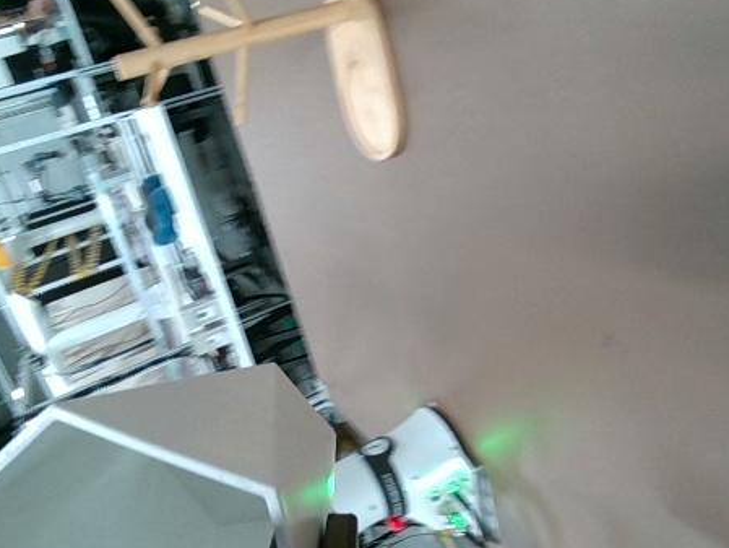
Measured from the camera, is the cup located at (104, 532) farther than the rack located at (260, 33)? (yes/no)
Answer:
No.
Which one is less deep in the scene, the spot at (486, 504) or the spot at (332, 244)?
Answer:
The spot at (486, 504).
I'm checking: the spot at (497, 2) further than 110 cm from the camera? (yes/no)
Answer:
No.
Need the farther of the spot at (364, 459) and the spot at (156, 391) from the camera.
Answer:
The spot at (364, 459).
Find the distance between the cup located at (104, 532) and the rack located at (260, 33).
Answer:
67.3 cm.
